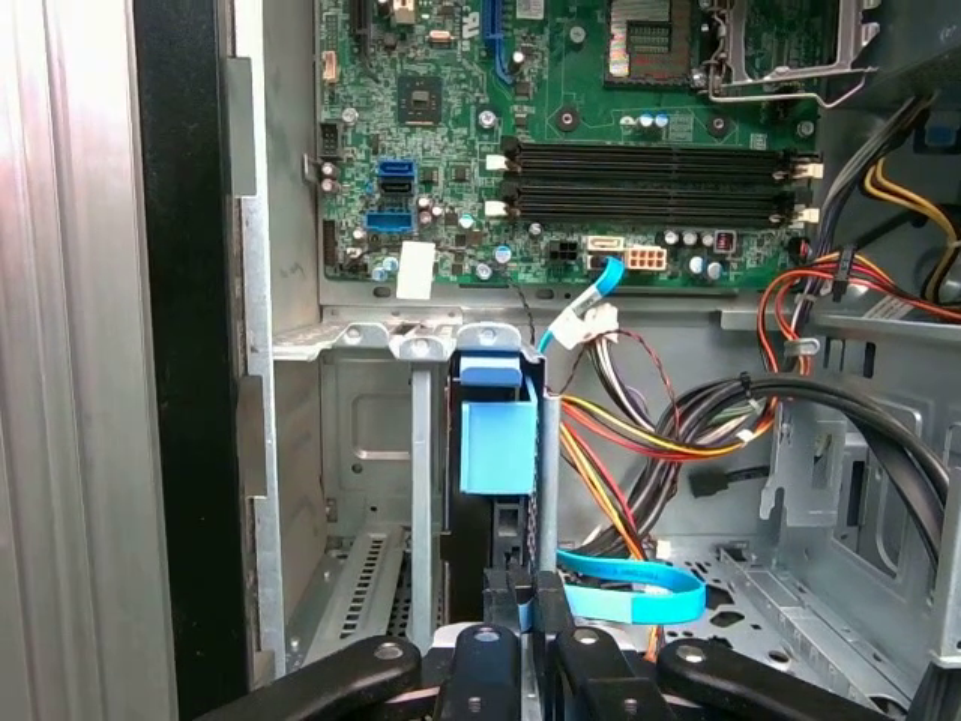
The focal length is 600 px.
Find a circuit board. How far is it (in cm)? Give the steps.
Position in the image: (418, 89)
Edge pixels: (319, 145), (813, 145)
Size in pixels = 813 − 319 = 494 px
Actual size ≈ 23.9 cm
Depth = focal length × actual size / size in pixels = 600 × 23.9 / 494 = 29.0 cm
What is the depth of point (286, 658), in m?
0.162
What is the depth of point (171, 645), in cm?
15.2
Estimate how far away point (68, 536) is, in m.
0.328
